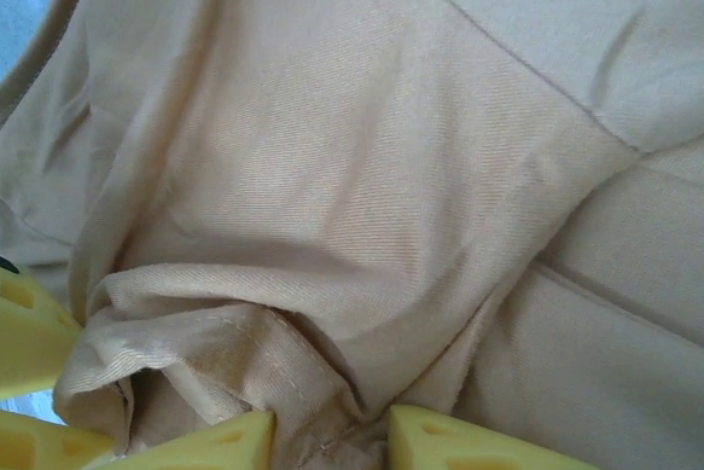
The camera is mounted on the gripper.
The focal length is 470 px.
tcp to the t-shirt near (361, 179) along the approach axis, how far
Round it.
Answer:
0.02 m
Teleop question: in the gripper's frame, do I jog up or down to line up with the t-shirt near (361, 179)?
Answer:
Up
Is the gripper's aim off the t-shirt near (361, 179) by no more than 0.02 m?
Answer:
No
